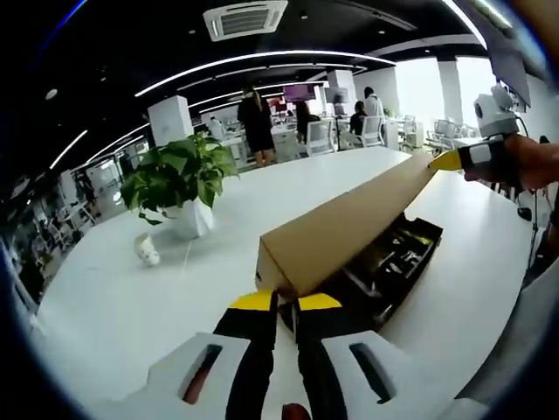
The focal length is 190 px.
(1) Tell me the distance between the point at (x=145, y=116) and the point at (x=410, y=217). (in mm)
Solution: approximately 6229 millimeters
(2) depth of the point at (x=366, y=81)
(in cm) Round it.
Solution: approximately 513 centimeters
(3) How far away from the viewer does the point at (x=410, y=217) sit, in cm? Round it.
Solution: approximately 42 centimeters
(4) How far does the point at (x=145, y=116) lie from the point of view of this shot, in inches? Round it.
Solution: approximately 148 inches
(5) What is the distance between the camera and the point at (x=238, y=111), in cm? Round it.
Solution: approximately 246 centimeters
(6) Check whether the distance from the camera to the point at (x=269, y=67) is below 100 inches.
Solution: no
